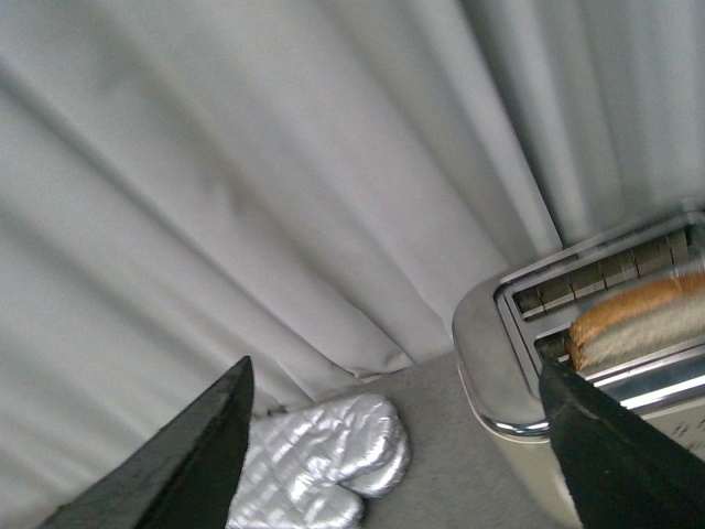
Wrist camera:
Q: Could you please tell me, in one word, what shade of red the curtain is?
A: Grey
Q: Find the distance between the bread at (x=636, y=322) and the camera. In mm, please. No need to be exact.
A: The depth is 271 mm.
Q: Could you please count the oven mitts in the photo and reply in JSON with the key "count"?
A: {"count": 1}
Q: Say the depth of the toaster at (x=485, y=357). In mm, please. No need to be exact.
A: The camera is 328 mm from the toaster at (x=485, y=357).
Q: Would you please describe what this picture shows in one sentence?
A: A slice of bread sits in a shiny metal toaster on a grey surface, beside a quilted silver oven mitt and in front of a pale curtain, with two dark gripper fingers in the foreground.
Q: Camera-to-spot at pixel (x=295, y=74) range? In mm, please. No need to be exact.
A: Roughly 378 mm from the viewpoint.
